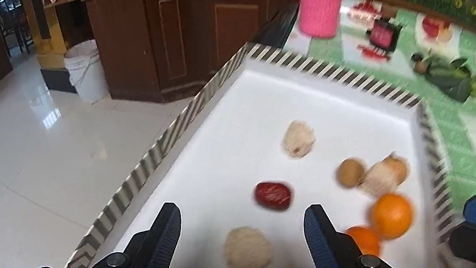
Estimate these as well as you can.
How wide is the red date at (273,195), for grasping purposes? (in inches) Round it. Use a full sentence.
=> The physical width of the red date at (273,195) comes out to 1 inch.
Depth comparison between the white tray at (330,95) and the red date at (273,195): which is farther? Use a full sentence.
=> Measured from the camera, the farther of the white tray at (330,95) and the red date at (273,195) is the white tray.
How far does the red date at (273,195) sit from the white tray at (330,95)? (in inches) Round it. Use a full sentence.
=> A string stretched from the white tray at (330,95) to the red date at (273,195) would measure 7 inches.
